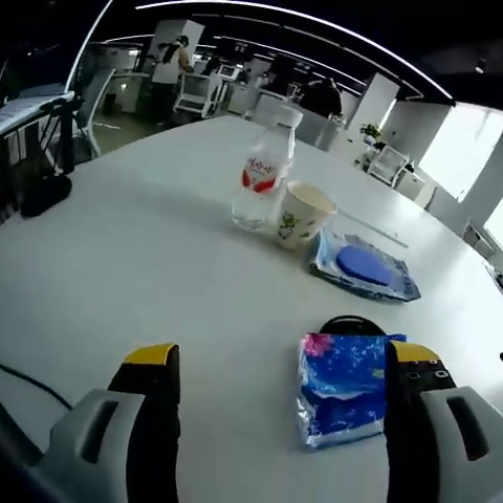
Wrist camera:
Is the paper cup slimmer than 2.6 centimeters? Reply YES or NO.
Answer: NO
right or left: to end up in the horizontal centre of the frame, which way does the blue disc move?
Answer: left
